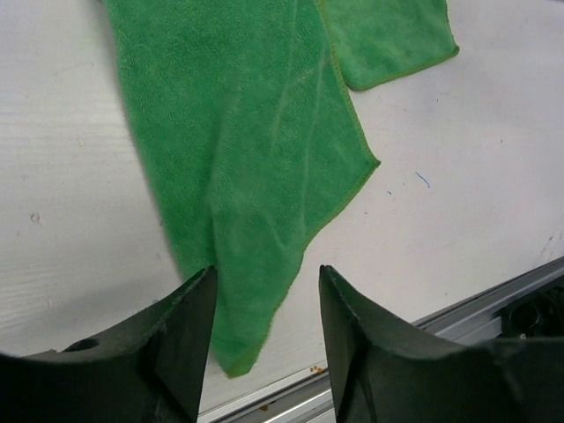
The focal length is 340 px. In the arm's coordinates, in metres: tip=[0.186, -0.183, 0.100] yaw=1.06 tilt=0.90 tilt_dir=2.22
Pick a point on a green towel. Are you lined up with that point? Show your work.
Green towel: pixel (256, 153)
Going straight down, the gripper lands at: (212, 246)
Gap right in the image ~ 0.028 m
Gap up in the image ~ 0.061 m
Image right, in the arm's axes = (cos(yaw), sin(yaw)) = (cos(1.06), sin(1.06)) = (0.489, 0.872)
Image up, in the arm's axes = (-sin(yaw), cos(yaw)) = (-0.872, 0.489)
Move = gap right * image right + gap up * image up = 0.028 * (0.489, 0.872) + 0.061 * (-0.872, 0.489) = (-0.039, 0.054) m
Target = tip + move = (0.186, -0.183) + (-0.039, 0.054) = (0.147, -0.129) m
Length of the move = sqrt((-0.039)**2 + 0.054**2) = 0.067 m
Lined up (within 0.02 m)? 0.067 >= 0.02, so no
